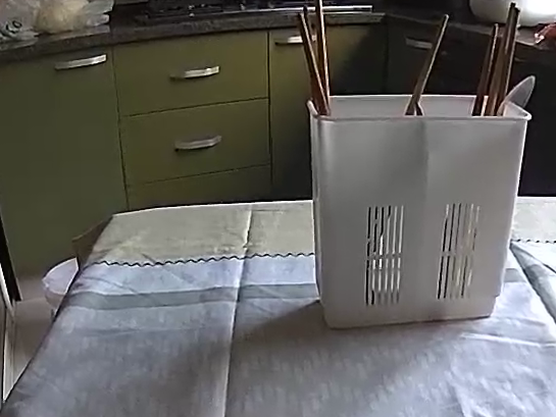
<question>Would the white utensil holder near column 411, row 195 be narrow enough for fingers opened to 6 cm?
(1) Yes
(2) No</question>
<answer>(2) No</answer>
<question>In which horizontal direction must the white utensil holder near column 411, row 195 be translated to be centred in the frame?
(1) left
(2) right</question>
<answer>(1) left</answer>
